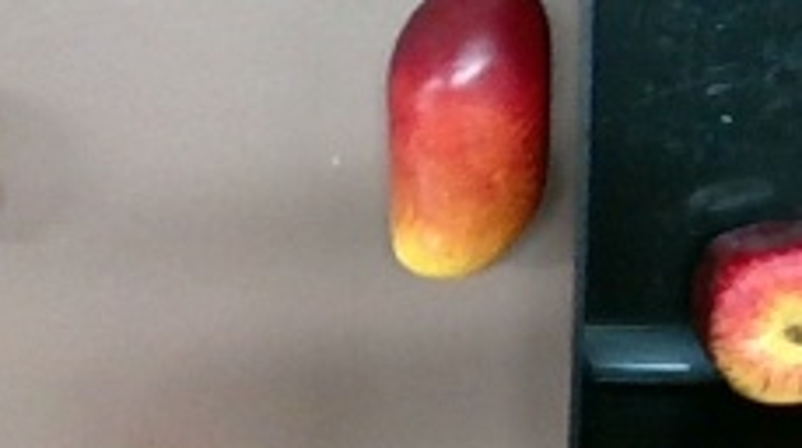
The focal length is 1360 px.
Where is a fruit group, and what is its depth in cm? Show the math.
Position in the image: (467, 89)
Edge pixels: (390, 122), (548, 122)
Size in pixels = 548 - 390 = 158 px
Real size ~ 5.9 cm
Distance = focal length * real size / size in pixels = 1360 * 5.9 / 158 = 50.8 cm
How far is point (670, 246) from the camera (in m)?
0.563
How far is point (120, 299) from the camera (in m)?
0.580
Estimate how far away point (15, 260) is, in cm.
58.0
